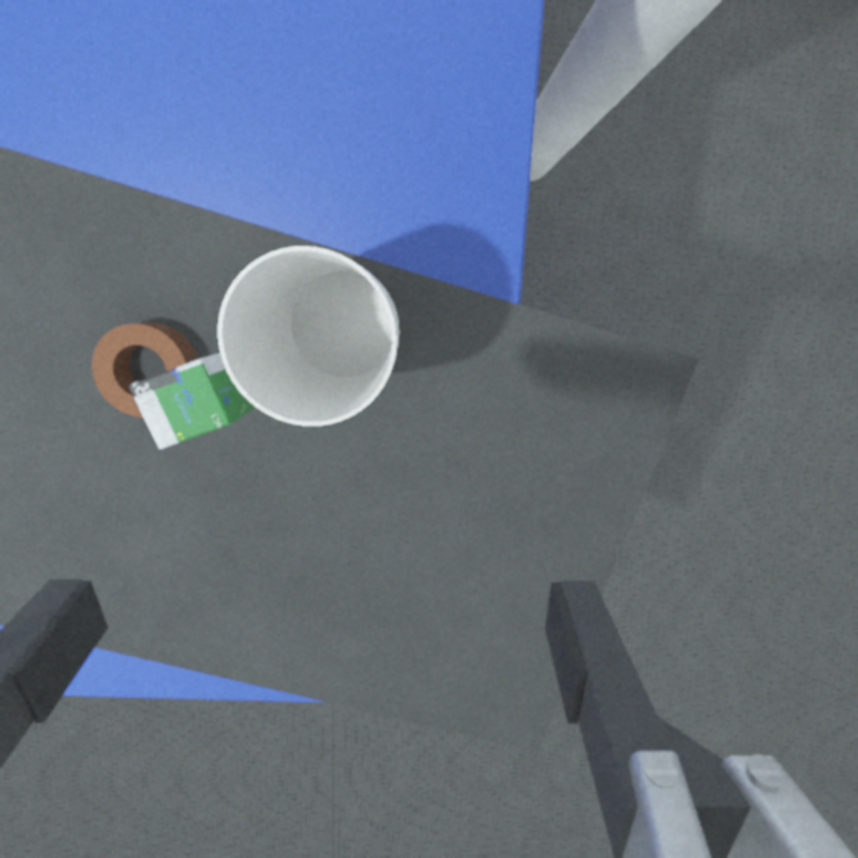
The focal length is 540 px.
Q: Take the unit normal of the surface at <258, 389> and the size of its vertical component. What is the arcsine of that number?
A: Approximately 1°
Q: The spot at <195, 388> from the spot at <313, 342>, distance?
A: Approximately 11 cm
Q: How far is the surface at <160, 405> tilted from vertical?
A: Approximately 90°
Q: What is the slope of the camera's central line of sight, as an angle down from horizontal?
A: Approximately 76°
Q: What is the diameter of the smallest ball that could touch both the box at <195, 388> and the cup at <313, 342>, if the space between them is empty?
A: Approximately 1 cm
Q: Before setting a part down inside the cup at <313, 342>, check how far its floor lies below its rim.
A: Approximately 11 cm
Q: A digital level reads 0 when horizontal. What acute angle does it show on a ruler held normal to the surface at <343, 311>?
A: Approximately 90°
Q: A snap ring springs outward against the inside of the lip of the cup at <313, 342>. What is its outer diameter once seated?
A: Approximately 7 cm
